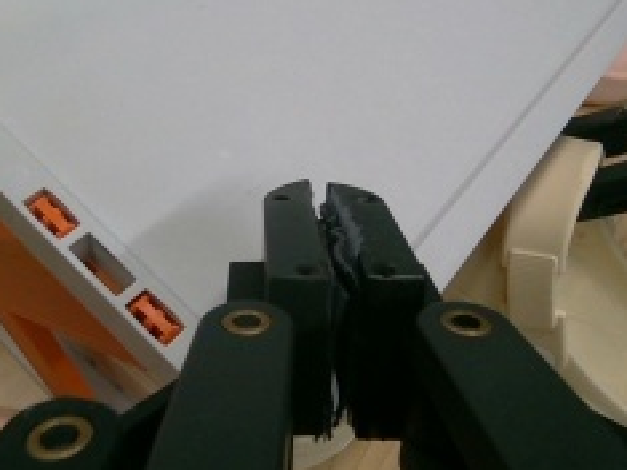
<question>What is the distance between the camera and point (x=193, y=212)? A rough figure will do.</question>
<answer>11 centimetres</answer>
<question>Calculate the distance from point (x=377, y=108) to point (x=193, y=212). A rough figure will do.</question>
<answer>5 centimetres</answer>
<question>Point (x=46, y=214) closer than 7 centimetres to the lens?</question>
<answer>No</answer>
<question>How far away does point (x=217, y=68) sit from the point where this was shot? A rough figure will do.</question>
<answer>13 centimetres</answer>
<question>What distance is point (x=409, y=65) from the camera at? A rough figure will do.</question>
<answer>15 centimetres</answer>
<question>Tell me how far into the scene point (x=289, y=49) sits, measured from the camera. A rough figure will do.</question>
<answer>14 centimetres</answer>
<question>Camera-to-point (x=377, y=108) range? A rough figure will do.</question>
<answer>14 centimetres</answer>
